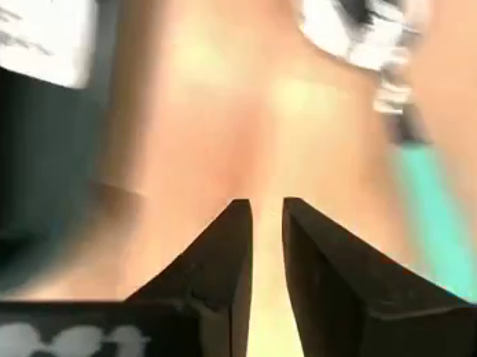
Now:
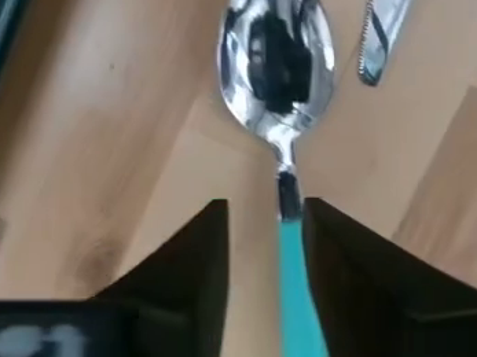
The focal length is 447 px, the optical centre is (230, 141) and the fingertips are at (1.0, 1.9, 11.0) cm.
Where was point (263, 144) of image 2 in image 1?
[367, 74]
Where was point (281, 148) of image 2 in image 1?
[389, 73]
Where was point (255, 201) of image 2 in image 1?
[372, 136]
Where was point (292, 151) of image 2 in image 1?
[402, 73]
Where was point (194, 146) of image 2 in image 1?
[299, 95]
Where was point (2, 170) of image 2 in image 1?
[132, 152]
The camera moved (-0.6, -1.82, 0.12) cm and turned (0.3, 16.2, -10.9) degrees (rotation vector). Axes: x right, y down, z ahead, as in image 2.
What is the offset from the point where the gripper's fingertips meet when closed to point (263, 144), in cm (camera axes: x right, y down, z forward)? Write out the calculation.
In image 1: (367, 74)
Lens distortion: small
Without the rotation = (367, 74) rotated by (-0.3, -16.2, 10.9) degrees = (247, 94)
Disparity in y = 94 - 144 = -50 px
Pixels from centre = 94 - 141 = -47 px
Depth = (focal length · move down - pixels from centre · move ahead) / disparity = (447 · (-1.82) - (-47) · 0.12) / (-50) = (-813.54 - (-5.64)) / (-50) = -807.9 / (-50) = 16.2 cm
Right of the camera = (x - centre x) · depth / focal length = (263 - 230) · 16.2 / 447 = 1.2 cm
Down from the camera = (y - centre y) · depth / focal length = (144 - 141) · 16.2 / 447 = 0.1 cm
Offset = (right, down, depth) - fingertips = (1.2, 0.1, 16.2) - (1.0, 1.9, 11.0) = (0.2, -1.8, 5.2) cm
Between the fingers? no
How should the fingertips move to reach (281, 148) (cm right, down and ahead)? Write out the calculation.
In image 1: (389, 73)
Lens distortion: small
Without the rotation = (389, 73) rotated by (-0.3, -16.2, 10.9) degrees = (266, 97)
Disparity in y = 97 - 148 = -51 px
Pixels from centre = 97 - 141 = -44 px
Depth = (focal length · move down - pixels from centre · move ahead) / disparity = (447 · (-1.82) - (-44) · 0.12) / (-51) = (-813.54 - (-5.28)) / (-51) = -808.26 / (-51) = 15.8 cm
Right of the camera = (x - centre x) · depth / focal length = (281 - 230) · 15.8 / 447 = 1.8 cm
Down from the camera = (y - centre y) · depth / focal length = (148 - 141) · 15.8 / 447 = 0.2 cm
Offset = (right, down, depth) - fingertips = (1.8, 0.2, 15.8) - (1.0, 1.9, 11.0) = (0.8, -1.7, 4.8) cm
Between the fingers? no
